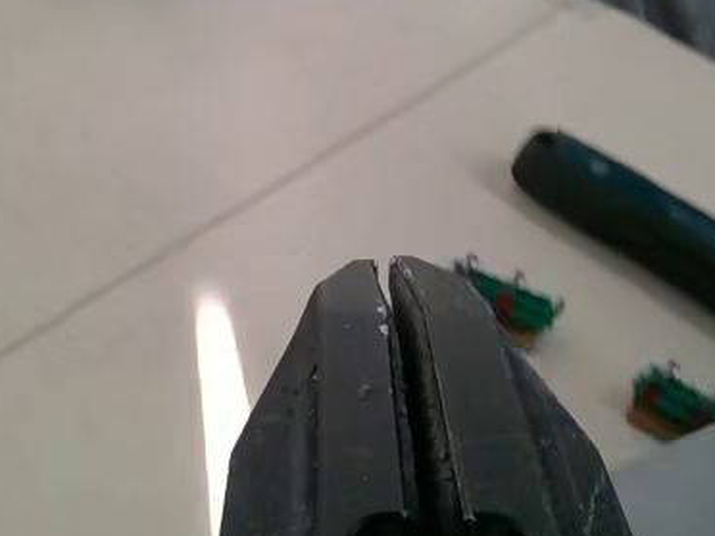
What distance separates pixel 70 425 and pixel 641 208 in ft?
0.91

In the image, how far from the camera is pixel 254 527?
6.0 centimetres

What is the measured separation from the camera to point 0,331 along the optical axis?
0.24m

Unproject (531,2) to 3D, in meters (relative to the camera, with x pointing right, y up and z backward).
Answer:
(0.139, 0.213, -0.603)

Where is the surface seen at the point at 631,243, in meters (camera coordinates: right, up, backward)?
(0.134, 0.013, -0.379)

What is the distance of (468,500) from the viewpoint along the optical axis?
0.196 ft

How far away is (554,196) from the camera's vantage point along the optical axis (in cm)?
38.7

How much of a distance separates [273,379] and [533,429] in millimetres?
24

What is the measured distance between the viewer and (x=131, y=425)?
23.6 cm

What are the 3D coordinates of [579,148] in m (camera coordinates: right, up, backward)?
(0.111, 0.060, -0.384)

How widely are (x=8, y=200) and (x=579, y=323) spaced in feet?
0.81

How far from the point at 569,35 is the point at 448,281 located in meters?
0.54

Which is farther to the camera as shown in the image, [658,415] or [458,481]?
[658,415]

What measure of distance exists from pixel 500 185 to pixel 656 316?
99 mm

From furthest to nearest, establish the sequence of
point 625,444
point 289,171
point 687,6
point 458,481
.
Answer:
point 687,6 > point 289,171 > point 625,444 > point 458,481

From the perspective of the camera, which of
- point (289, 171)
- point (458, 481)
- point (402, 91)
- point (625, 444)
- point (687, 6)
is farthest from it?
point (687, 6)

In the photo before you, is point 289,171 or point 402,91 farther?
point 402,91

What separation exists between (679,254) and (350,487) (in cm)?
34.7

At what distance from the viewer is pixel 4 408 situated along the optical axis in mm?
225

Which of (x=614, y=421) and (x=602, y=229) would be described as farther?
(x=602, y=229)

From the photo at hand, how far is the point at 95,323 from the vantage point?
25.9 cm

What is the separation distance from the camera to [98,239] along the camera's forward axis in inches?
11.26

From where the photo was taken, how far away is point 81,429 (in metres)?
0.23
